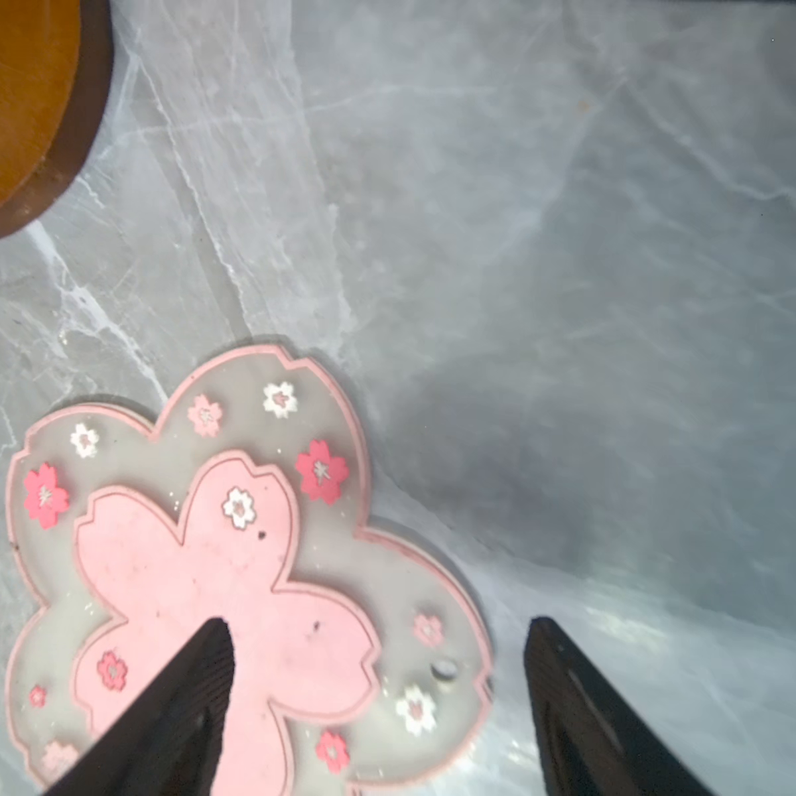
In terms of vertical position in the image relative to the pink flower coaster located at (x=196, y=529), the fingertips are further down.
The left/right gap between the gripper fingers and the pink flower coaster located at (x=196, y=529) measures 55 millimeters to the left.
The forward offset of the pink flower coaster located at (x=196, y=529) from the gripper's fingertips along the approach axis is 38 millimeters.
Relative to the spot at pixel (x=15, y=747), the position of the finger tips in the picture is higher.
